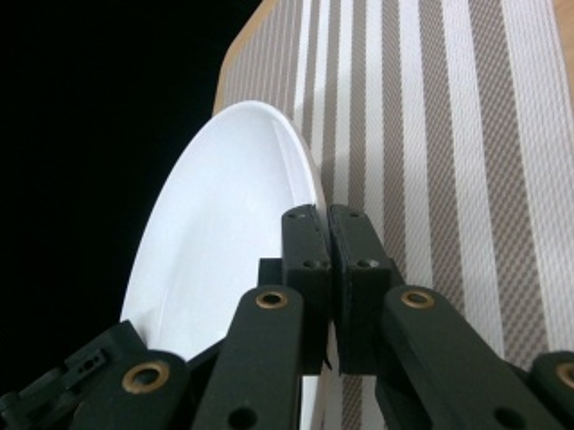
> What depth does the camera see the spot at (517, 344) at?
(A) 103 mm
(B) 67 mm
A
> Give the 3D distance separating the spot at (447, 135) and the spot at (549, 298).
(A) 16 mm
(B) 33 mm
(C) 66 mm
C
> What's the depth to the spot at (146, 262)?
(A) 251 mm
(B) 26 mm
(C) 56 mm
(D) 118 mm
A
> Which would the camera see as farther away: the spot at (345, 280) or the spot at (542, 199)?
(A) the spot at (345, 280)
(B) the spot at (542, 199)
B
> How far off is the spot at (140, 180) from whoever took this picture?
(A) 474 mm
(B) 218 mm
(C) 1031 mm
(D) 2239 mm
C
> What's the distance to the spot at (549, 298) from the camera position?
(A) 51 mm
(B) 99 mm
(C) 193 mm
B
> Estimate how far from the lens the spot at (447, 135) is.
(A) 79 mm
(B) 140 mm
B
